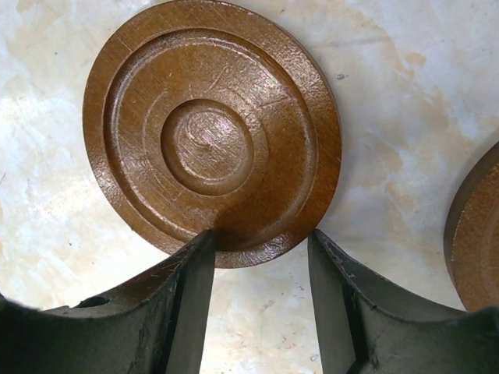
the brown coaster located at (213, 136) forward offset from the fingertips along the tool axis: 26mm
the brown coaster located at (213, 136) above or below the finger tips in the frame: above
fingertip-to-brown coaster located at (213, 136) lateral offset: 19mm to the left
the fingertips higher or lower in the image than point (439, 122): lower
